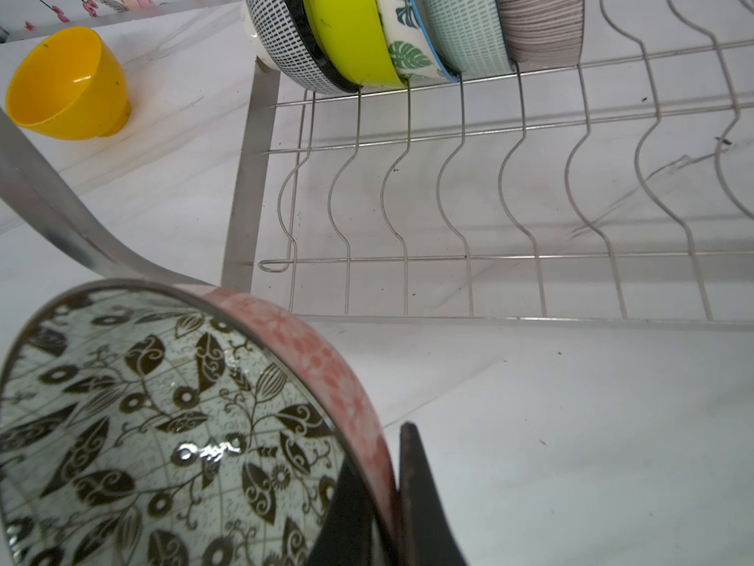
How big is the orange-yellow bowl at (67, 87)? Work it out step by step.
Physical size ≈ 11.4 cm
Edges: (5, 98), (123, 74)
Apparent size = √((123 − 5)² + (98 − 74)²) = 120 px
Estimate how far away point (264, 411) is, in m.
0.13
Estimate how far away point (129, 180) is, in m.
0.34
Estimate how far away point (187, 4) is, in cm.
43.4
